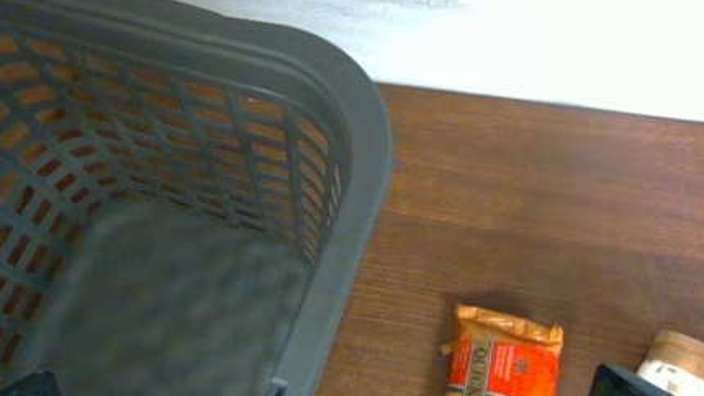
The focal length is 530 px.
Question: the grey basket located at 344,130 or the spot at pixel 218,295 nearer to camera
Answer: grey basket located at 344,130

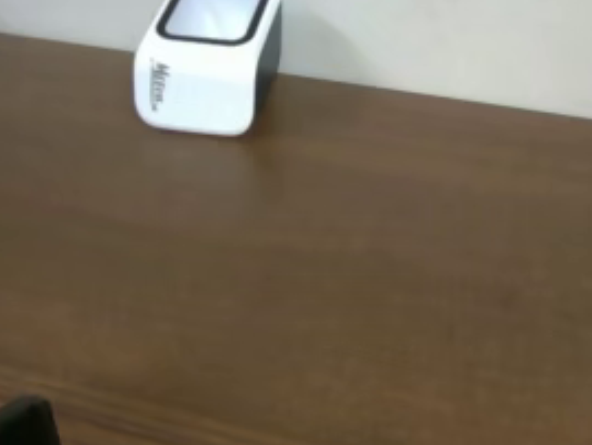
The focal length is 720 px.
Question: the spot at pixel 348,168 or the spot at pixel 100,278 nearer to camera
Answer: spot at pixel 100,278

